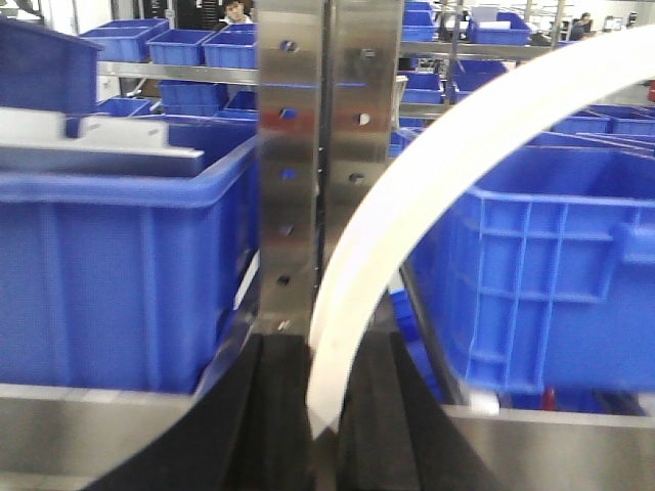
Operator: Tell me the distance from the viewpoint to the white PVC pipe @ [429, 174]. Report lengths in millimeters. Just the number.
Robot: 90
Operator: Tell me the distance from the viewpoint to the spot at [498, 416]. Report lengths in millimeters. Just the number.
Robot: 348
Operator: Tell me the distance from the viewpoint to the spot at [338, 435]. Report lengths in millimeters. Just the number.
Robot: 90
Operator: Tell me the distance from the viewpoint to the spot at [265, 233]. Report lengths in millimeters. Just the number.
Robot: 450
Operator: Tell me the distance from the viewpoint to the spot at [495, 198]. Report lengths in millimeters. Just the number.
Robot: 369
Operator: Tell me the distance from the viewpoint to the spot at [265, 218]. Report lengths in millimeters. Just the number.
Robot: 444
